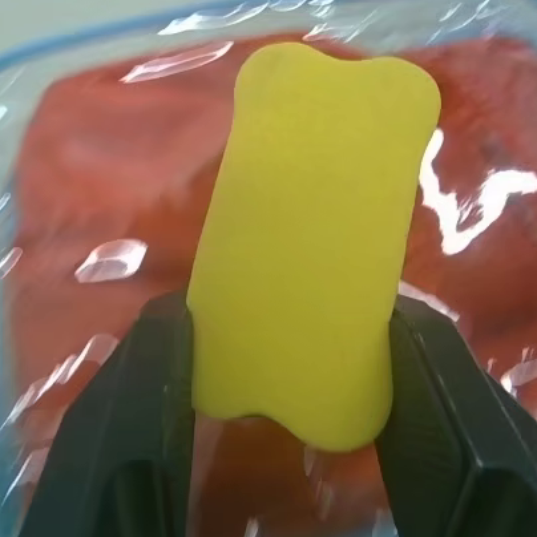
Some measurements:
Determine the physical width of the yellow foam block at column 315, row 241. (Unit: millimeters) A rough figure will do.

35

